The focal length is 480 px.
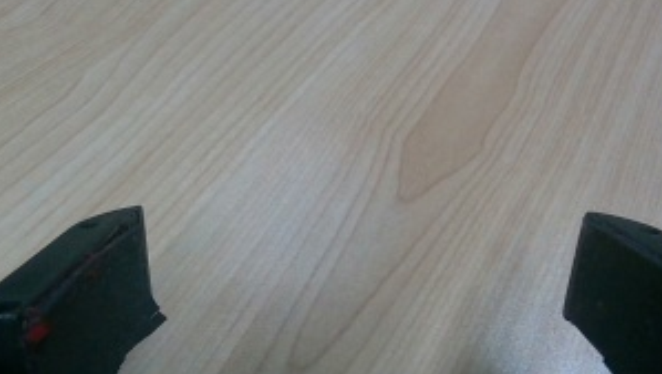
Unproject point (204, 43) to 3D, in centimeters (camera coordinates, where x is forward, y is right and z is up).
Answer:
(19.3, -5.0, 5.7)

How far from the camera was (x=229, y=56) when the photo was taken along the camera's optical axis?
0.19 meters

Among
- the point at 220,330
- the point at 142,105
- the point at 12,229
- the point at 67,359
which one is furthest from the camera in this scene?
the point at 142,105

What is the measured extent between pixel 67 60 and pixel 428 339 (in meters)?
0.17

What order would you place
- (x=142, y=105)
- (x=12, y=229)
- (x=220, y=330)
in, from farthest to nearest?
(x=142, y=105)
(x=12, y=229)
(x=220, y=330)

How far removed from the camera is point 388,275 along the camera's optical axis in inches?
5.11

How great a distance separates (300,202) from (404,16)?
10.1 centimetres

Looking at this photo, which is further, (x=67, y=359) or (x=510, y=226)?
(x=510, y=226)

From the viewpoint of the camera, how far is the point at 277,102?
17.1 centimetres

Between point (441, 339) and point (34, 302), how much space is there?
92mm

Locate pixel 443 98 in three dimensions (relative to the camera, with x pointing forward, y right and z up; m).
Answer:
(0.171, 0.039, 0.031)

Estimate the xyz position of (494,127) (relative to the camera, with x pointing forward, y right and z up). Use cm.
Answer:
(16.3, 5.4, 2.0)

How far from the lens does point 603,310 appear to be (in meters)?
0.09

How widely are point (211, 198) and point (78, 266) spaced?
7.7 centimetres

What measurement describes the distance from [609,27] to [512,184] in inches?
3.70

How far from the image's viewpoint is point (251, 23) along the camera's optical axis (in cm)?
20.1

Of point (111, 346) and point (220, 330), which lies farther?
point (220, 330)

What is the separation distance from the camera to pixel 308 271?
0.13 meters

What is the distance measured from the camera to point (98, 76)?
183 mm

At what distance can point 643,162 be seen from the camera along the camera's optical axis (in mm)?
153

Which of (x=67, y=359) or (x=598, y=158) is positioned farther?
(x=598, y=158)

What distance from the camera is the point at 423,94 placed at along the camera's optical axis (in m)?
0.17

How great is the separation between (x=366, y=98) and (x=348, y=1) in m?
0.06
